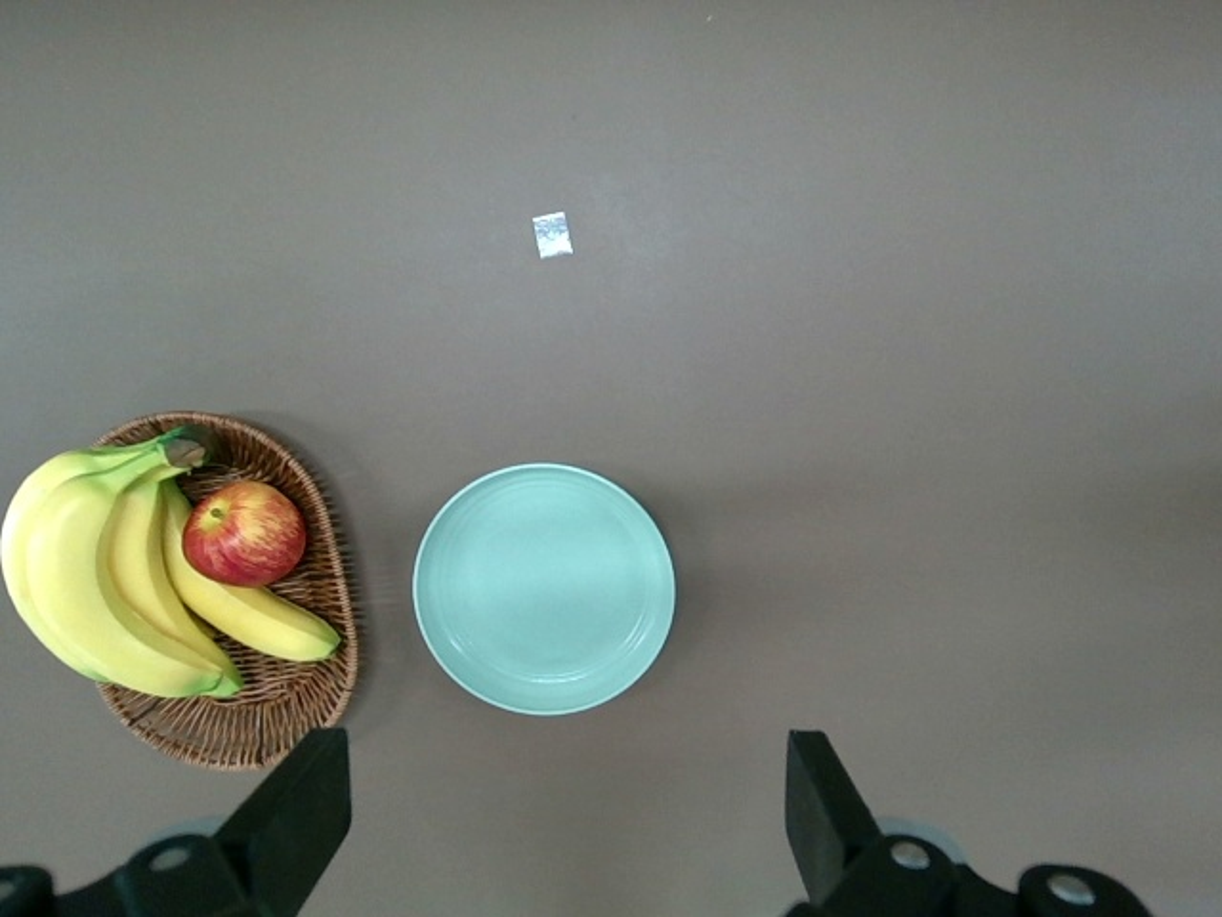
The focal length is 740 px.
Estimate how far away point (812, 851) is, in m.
0.130
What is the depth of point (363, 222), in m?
0.539
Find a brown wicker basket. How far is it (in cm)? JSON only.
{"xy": [249, 730], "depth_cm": 58.6}
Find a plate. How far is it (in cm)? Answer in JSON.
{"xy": [545, 572], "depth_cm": 57.9}
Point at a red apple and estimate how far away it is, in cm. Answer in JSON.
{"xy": [243, 535], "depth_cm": 49.9}
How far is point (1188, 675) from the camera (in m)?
0.592
